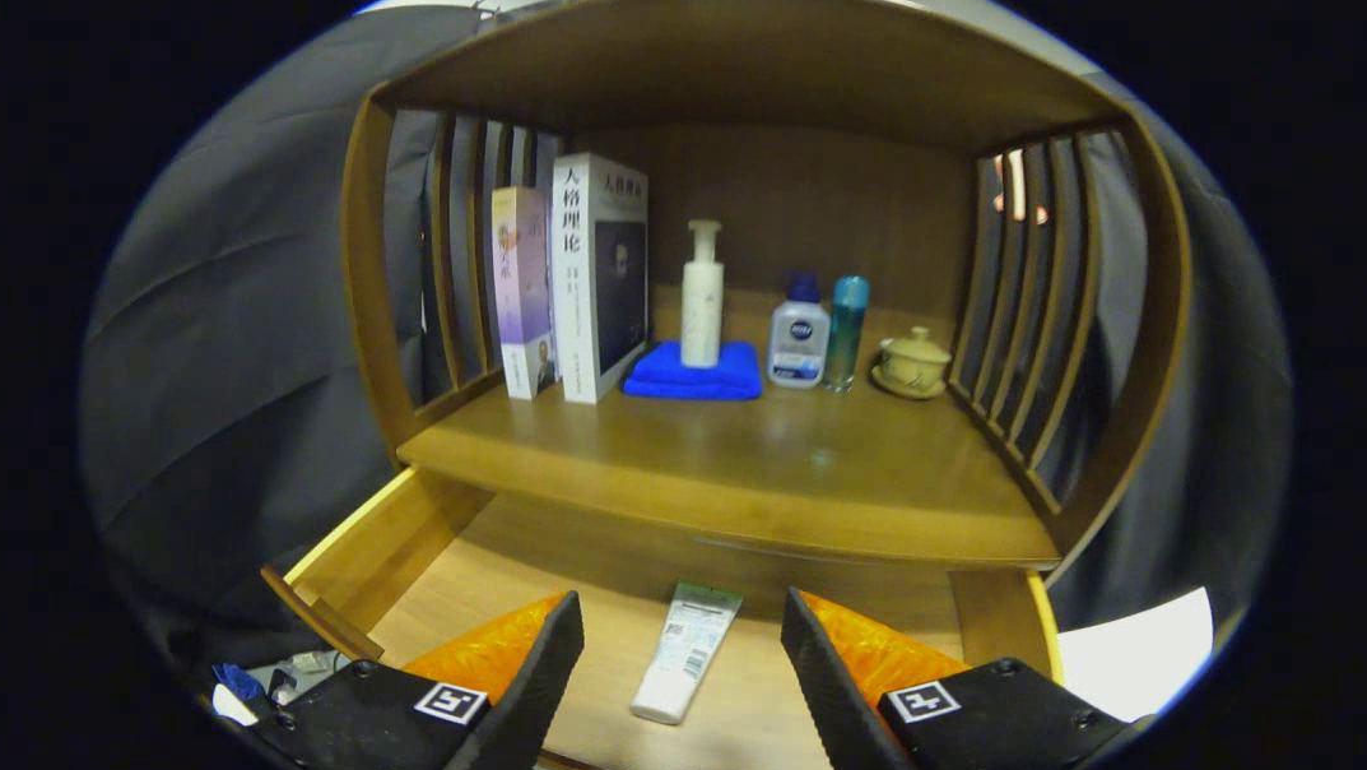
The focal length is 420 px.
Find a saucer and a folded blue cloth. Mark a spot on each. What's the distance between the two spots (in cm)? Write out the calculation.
Saucer: at (908, 392), depth ≈ 40.7 cm
Folded blue cloth: at (693, 375), depth ≈ 39.8 cm
Difference in the image plane ≈ 23.4 cm
Depth difference = 40.7 − 39.8 = 0.9 cm
Distance = √(difference in the image plane² + depth difference²) = √(23.4² + 0.9²) = 23.4 cm
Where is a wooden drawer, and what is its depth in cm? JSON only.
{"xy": [400, 546], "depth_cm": 28.6}
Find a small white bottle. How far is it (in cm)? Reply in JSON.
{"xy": [798, 335], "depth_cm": 40.0}
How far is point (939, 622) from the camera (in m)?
0.26
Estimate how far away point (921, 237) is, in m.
0.39
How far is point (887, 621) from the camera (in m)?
0.28
